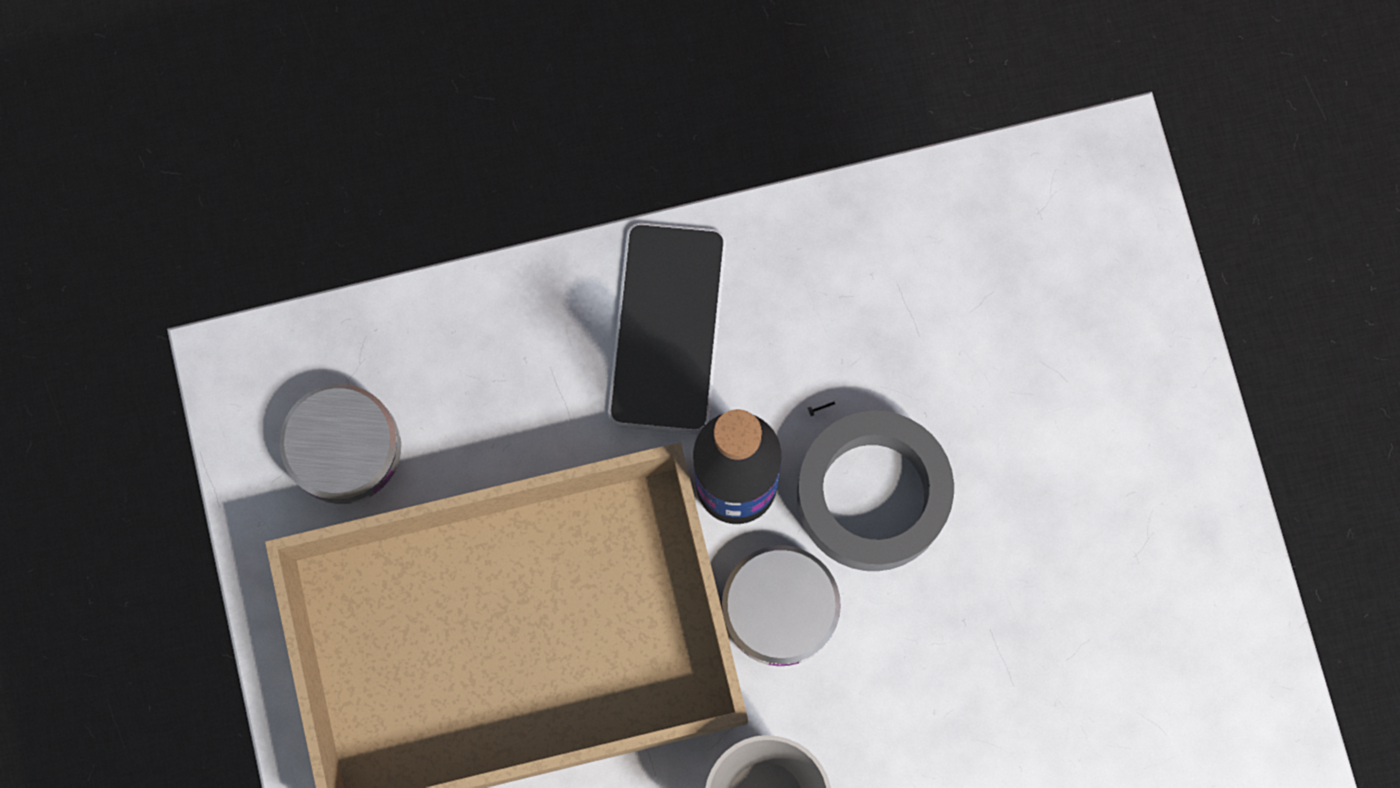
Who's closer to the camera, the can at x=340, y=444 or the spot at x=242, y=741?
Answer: can at x=340, y=444
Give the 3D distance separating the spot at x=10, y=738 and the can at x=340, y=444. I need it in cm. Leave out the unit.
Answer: 97
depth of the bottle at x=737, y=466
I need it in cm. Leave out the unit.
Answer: 149
